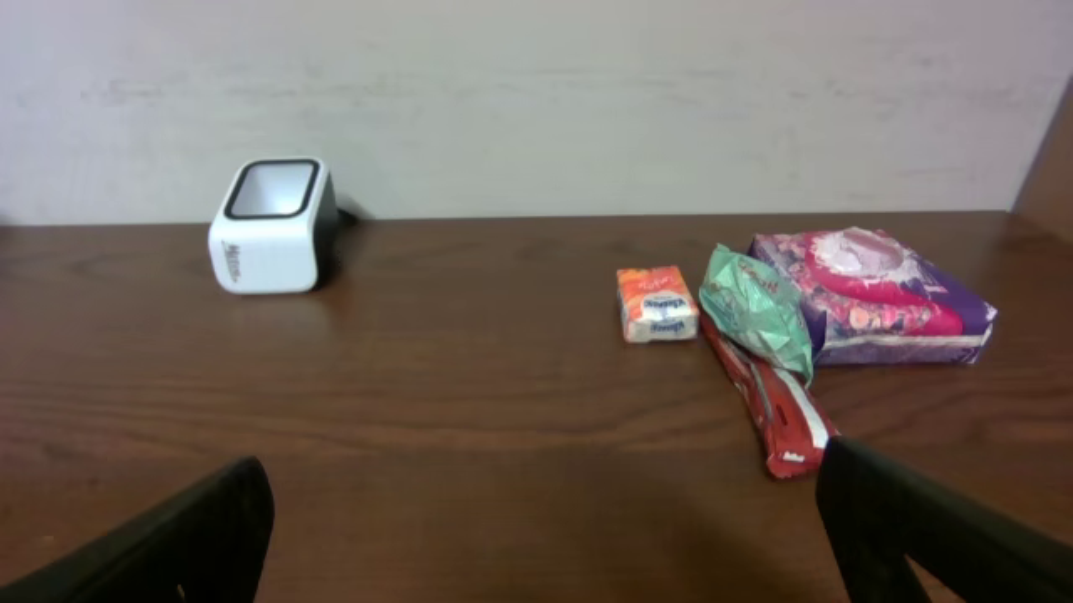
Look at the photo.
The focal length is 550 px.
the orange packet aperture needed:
0.05 meters.
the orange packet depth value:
0.40 meters.
